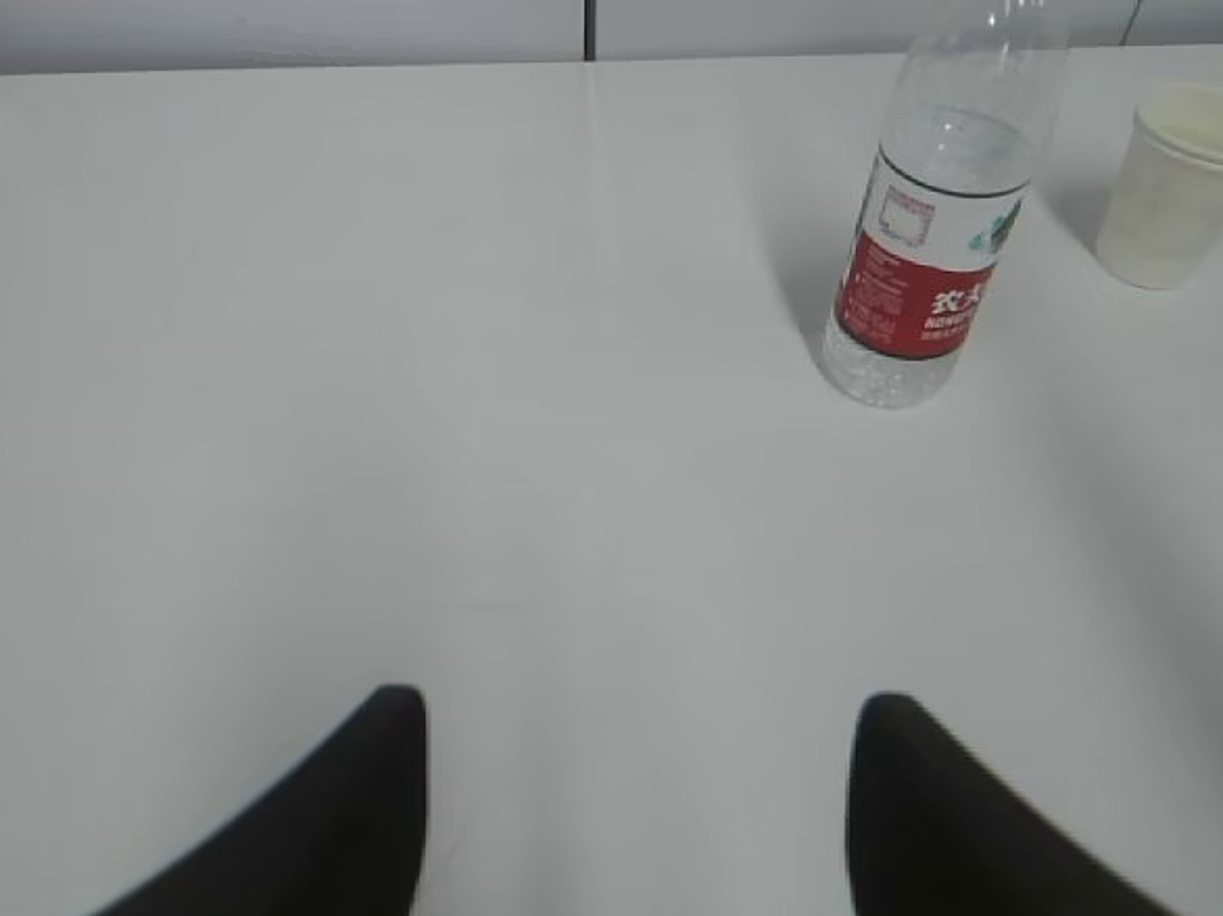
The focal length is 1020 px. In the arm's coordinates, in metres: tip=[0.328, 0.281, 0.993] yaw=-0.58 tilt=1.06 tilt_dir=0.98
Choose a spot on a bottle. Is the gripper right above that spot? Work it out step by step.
Bottle: at (936, 230)
Going straight down, the gripper lands: below the image
Gap right in the image ~ 0.125 m
Gap up in the image ~ 0.297 m
Image right, in the arm's axes = (cos(yaw), sin(yaw)) = (cos(-0.58), sin(-0.58)) = (0.836, -0.548)
Image up, in the arm's axes = (-sin(yaw), cos(yaw)) = (0.548, 0.836)
Move = gap right * image right + gap up * image up = 0.125 * (0.836, -0.548) + 0.297 * (0.548, 0.836) = (0.267, 0.180) m
New position = tip + move = (0.328, 0.281) + (0.267, 0.180) = (0.595, 0.461) m
Distance to move = sqrt(0.267**2 + 0.180**2) = 0.322 m
Lined up (within 0.02 m)? 0.322 >= 0.02, so no
